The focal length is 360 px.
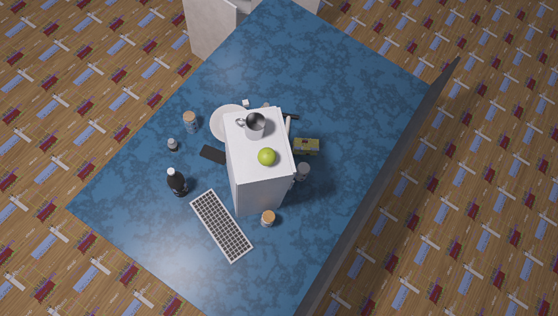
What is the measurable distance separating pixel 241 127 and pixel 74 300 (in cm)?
173.2

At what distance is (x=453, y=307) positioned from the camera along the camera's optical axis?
240.3 cm

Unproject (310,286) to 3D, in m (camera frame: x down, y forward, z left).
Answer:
(0.601, 1.676, -0.147)

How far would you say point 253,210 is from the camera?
1.671 m

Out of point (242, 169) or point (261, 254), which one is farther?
point (261, 254)

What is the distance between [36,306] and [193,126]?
1.500 metres

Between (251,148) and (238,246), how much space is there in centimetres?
62.8

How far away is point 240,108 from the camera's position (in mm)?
1940

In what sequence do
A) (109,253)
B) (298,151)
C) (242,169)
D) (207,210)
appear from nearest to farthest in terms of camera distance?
(242,169)
(207,210)
(298,151)
(109,253)

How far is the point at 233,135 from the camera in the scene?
4.184 feet

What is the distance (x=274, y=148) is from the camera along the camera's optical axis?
127.5 cm

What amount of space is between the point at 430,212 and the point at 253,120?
6.180ft

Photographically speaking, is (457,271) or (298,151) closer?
(298,151)

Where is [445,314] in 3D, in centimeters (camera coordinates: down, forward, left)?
(104.2, 238.1, -111.3)

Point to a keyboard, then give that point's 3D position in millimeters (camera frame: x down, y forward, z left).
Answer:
(221, 226), at (327, 1712, 276)

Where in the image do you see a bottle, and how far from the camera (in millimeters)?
[177,183], 1569 millimeters

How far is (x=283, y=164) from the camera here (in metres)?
1.258

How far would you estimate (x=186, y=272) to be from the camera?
5.375 feet

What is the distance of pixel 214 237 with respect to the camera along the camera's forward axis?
1.692m

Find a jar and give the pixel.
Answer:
(190, 122)
